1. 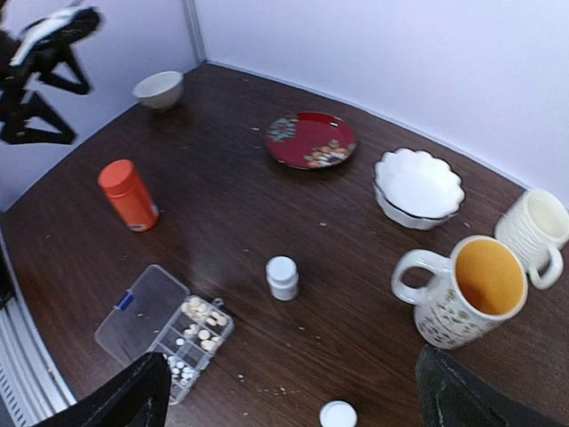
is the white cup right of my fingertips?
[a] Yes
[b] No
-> [a]
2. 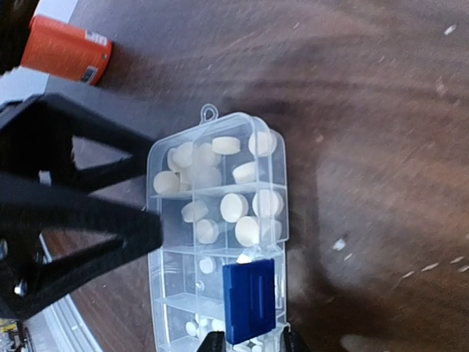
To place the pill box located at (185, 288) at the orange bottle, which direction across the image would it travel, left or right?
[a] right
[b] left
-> [b]
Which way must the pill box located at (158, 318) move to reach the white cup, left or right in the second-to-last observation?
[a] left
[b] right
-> [b]
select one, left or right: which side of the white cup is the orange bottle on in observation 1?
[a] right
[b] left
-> [b]
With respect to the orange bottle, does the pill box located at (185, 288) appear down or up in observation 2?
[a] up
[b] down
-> [b]
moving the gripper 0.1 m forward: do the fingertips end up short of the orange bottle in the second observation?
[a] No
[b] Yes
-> [b]
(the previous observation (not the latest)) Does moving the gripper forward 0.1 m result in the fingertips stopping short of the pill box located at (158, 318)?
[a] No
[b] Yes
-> [b]
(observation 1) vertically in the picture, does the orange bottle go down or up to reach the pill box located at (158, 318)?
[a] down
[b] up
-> [a]
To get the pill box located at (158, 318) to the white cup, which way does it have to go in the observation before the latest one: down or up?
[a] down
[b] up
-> [b]
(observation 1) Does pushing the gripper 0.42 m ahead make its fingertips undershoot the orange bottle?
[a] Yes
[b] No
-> [b]
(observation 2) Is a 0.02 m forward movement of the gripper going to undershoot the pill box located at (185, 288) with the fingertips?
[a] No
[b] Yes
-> [b]
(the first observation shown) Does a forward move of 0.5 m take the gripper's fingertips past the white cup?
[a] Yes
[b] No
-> [a]
